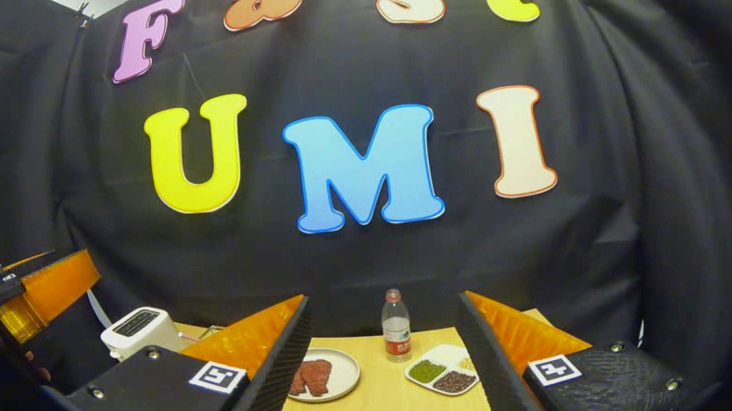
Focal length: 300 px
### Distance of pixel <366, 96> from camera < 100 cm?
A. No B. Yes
B

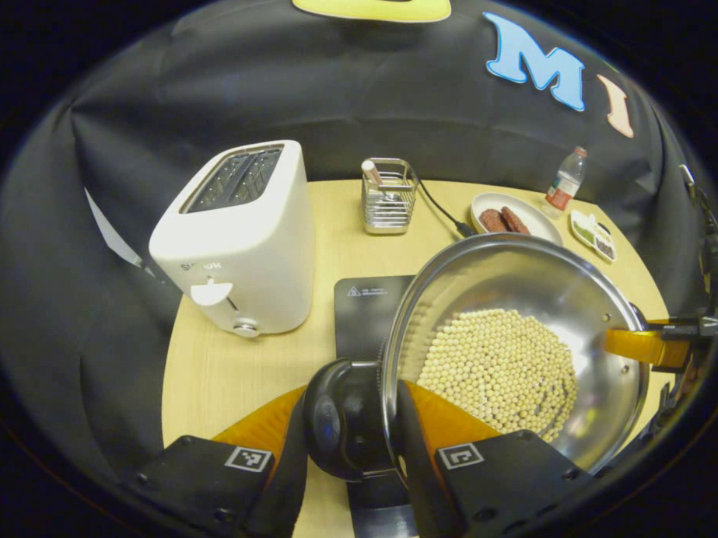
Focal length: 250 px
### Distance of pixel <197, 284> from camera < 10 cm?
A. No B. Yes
A

